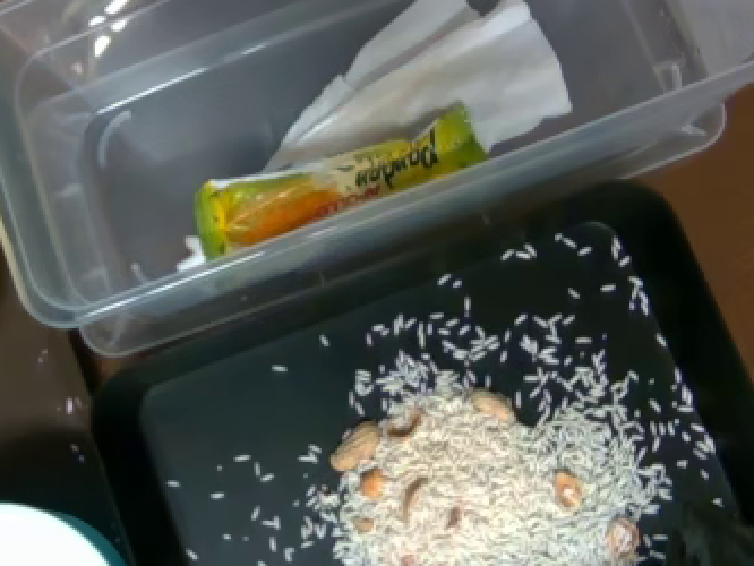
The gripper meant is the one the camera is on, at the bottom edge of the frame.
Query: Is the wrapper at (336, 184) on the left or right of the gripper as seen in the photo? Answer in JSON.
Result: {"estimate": "right"}
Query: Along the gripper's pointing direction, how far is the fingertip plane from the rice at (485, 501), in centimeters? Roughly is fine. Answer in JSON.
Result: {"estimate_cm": 19}
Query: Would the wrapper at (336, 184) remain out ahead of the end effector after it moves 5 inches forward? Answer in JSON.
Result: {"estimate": true}
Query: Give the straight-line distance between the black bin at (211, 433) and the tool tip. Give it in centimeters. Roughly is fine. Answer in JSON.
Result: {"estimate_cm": 26}
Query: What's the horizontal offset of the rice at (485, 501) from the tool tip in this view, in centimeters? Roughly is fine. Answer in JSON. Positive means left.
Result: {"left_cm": -9}
